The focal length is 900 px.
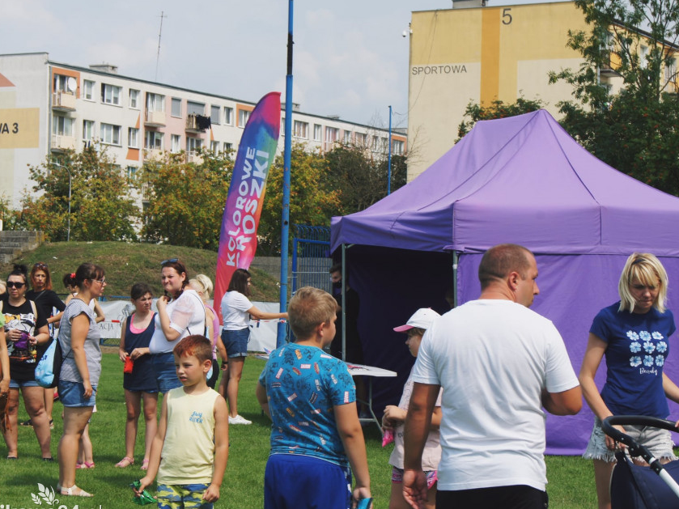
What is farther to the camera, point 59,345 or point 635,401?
point 59,345

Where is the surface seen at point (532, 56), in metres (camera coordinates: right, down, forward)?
(10.86, -11.13, 50.81)

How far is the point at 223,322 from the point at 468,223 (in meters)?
3.28

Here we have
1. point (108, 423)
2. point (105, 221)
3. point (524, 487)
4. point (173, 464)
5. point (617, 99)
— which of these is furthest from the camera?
point (105, 221)

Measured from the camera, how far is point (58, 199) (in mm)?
50662

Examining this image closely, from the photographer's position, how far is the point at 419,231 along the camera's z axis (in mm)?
9018

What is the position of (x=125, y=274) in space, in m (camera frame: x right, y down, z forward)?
(-8.08, 0.77, 34.17)

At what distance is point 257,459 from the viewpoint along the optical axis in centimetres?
857

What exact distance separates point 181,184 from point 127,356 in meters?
38.4

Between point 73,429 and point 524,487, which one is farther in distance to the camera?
point 73,429

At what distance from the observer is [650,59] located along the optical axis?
92.6ft

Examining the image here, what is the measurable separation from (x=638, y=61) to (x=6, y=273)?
23.7 m

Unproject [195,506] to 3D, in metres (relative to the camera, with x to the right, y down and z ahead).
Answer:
(-0.76, 1.33, 4.78)

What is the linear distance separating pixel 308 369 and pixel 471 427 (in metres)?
0.79

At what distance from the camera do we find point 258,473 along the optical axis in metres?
7.93

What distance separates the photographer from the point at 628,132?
26.7 metres

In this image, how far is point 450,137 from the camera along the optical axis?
174 feet

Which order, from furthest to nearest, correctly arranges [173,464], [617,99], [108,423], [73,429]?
[617,99], [108,423], [73,429], [173,464]

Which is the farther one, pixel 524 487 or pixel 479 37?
pixel 479 37

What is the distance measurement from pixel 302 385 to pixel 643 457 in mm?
1564

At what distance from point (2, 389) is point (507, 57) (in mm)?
47946

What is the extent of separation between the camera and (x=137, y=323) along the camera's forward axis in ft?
26.0

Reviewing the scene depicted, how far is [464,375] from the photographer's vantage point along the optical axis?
136 inches
